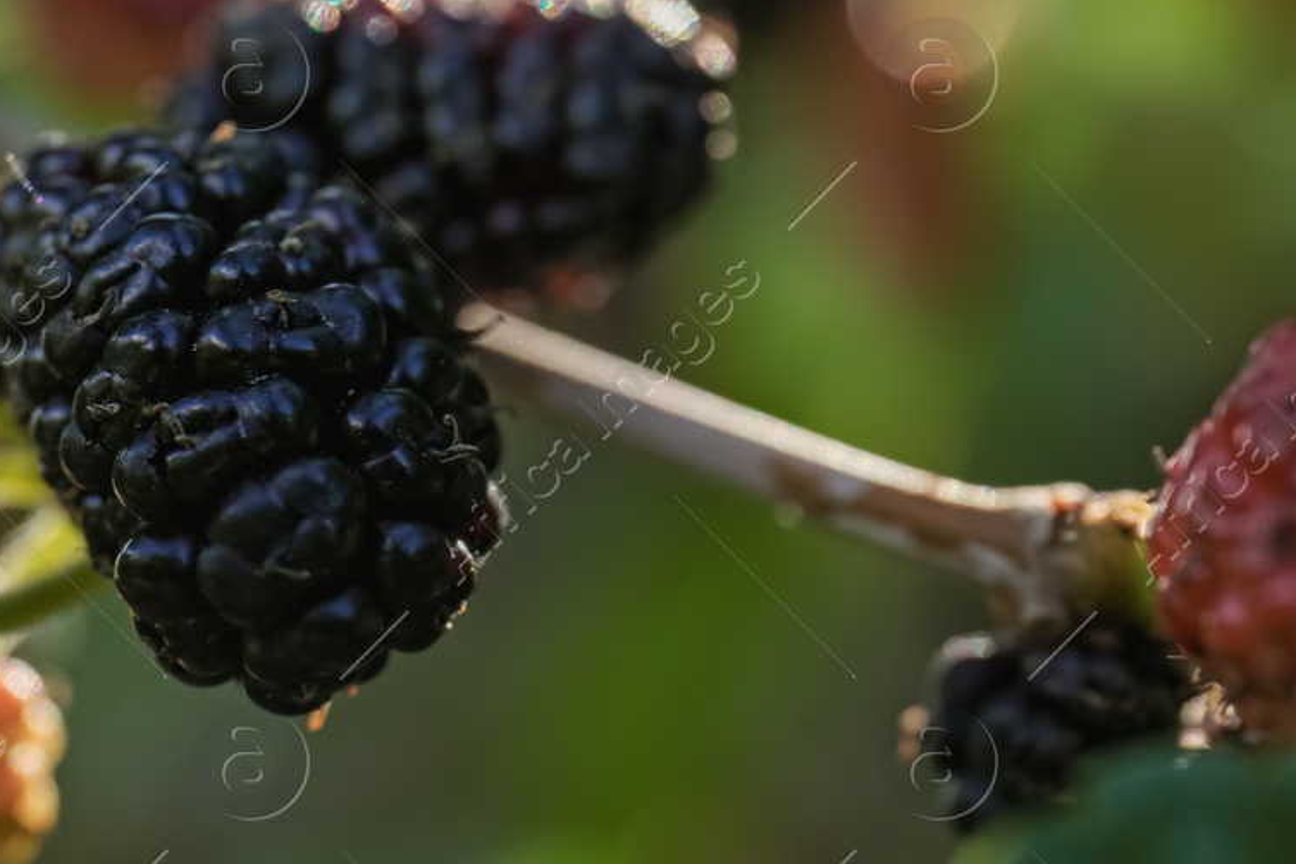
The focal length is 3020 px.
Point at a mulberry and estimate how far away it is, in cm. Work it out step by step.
Position in the image: (241, 401)
Edges: (66, 148), (407, 644)
Span in pixels = √((407 − 66)² + (644 − 148)²) = 602 px
True span ≈ 2.1 cm
Depth = focal length × true span / span in pixels = 3020 × 2.1 / 602 = 10.5 cm
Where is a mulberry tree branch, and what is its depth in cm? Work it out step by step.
Position in the image: (839, 477)
Edges: (465, 322), (1147, 587)
Span in pixels = √((1147 − 465)² + (587 − 322)²) = 732 px
True span ≈ 2.7 cm
Depth = focal length × true span / span in pixels = 3020 × 2.7 / 732 = 11.1 cm
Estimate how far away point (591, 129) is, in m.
0.128
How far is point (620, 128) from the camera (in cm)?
12.8
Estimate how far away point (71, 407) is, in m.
0.107
